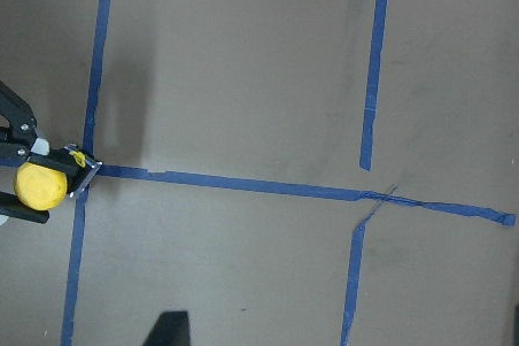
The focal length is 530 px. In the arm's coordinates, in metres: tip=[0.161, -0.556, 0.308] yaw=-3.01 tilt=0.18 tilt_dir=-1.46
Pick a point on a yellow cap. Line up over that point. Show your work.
Yellow cap: pixel (39, 186)
Going straight down, the gripper lands at: (324, 218)
Gap right in the image ~ -0.205 m
Gap up in the image ~ 0.036 m
Image right, in the arm's axes = (cos(yaw), sin(yaw)) = (cos(-3.01), sin(-3.01)) = (-0.991, -0.131)
Image up, in the arm's axes = (-sin(yaw), cos(yaw)) = (0.131, -0.991)
Move = gap right * image right + gap up * image up = -0.205 * (-0.991, -0.131) + 0.036 * (0.131, -0.991) = (0.208, -0.009) m
New position = tip + move = (0.161, -0.556) + (0.208, -0.009) = (0.369, -0.565) m
Distance to move = sqrt(0.208**2 + (-0.009)**2) = 0.208 m
Lined up before the move (within 0.02 m)? 0.208 >= 0.02, so no
